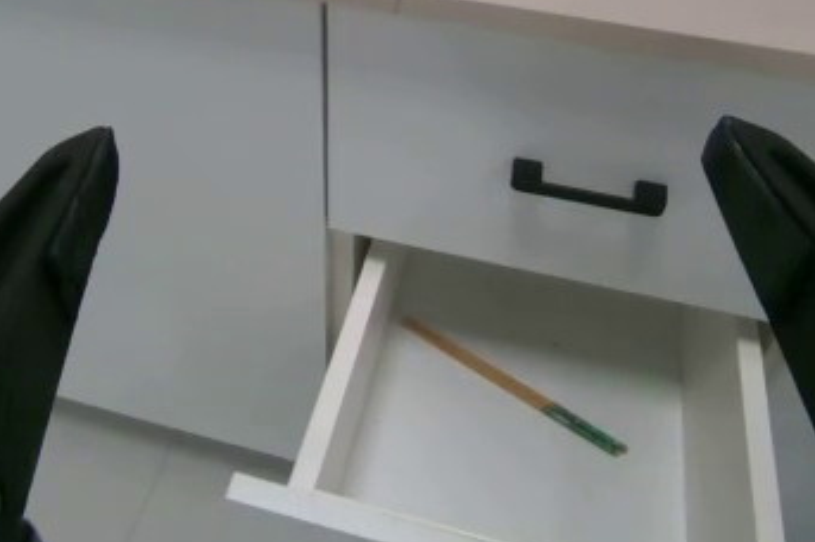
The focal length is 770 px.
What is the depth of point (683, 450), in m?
0.694
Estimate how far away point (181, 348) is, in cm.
80.5
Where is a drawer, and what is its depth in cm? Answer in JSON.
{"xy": [445, 474], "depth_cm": 67.6}
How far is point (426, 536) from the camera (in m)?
0.464
